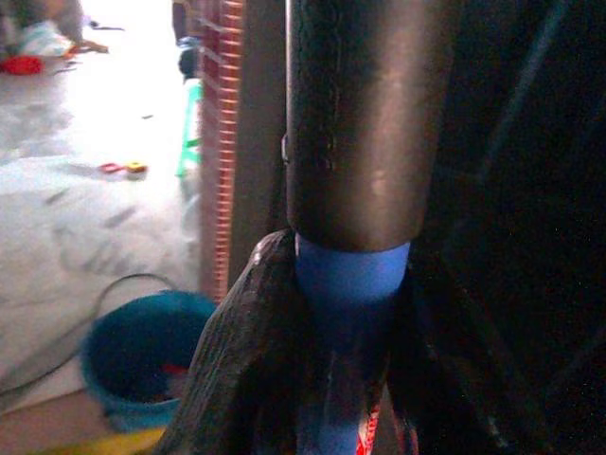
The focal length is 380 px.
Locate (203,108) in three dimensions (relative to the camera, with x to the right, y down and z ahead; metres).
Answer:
(-0.193, -0.217, 0.731)

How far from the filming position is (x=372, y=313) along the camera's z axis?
0.068m

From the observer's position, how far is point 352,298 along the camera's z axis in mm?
66

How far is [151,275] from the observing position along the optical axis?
1.074 m

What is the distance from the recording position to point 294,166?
2.41 inches

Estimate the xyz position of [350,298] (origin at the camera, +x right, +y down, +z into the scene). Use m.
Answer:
(0.008, 0.013, 0.065)

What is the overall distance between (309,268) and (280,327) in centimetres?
1.1

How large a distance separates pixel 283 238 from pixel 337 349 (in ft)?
0.080

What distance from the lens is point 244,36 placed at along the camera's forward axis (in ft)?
1.979

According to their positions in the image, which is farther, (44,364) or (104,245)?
(104,245)

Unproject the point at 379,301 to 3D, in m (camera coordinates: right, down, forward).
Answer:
(0.013, 0.014, 0.067)

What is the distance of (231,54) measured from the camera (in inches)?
23.99

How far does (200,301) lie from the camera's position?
75.5 cm

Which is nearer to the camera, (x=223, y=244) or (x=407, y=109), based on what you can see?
(x=407, y=109)

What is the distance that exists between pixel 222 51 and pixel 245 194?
26.6 centimetres

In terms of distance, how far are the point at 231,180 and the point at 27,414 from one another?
2.077 feet

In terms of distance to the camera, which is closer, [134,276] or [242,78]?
[242,78]

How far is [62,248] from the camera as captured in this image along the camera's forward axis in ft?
3.647

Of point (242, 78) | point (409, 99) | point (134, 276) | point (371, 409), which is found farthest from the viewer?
point (134, 276)

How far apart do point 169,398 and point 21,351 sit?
364mm

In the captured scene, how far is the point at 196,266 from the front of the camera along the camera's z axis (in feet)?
3.660

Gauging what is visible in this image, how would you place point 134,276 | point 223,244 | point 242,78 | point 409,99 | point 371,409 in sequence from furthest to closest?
point 134,276, point 223,244, point 242,78, point 371,409, point 409,99
